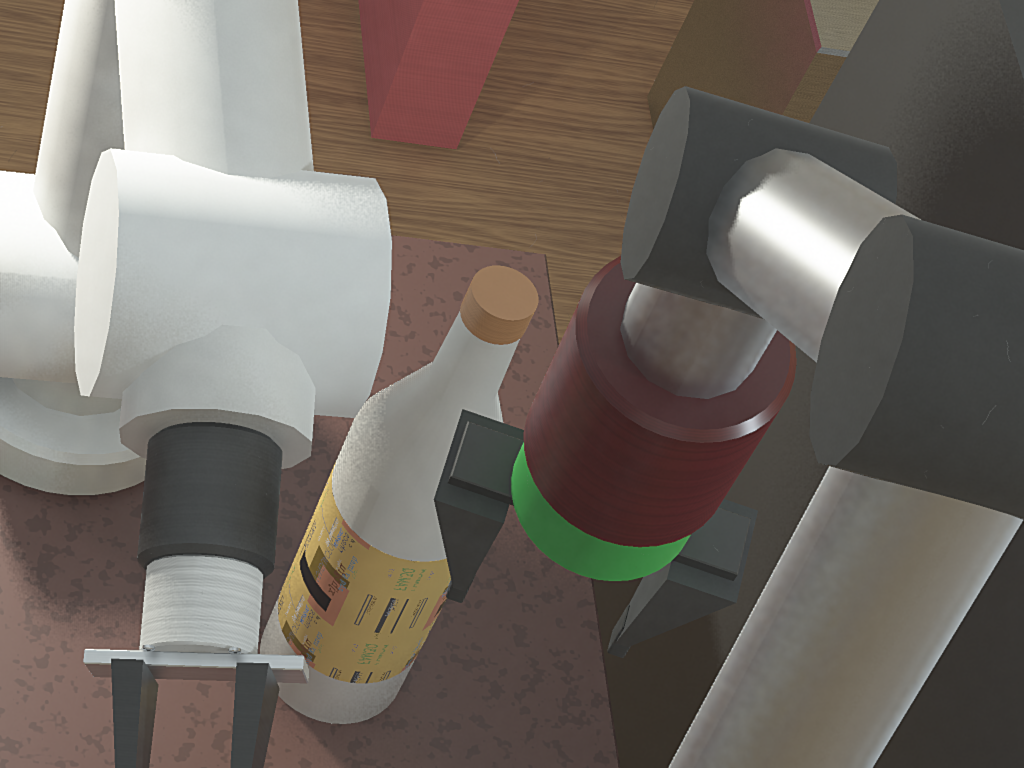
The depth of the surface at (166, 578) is 1.00 metres.
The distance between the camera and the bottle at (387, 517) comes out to 1.15 metres.
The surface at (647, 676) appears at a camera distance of 1.63 metres.
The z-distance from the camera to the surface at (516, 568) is 1.37 metres.
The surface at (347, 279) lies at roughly 1.03 metres from the camera.
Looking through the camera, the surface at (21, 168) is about 2.38 metres away.
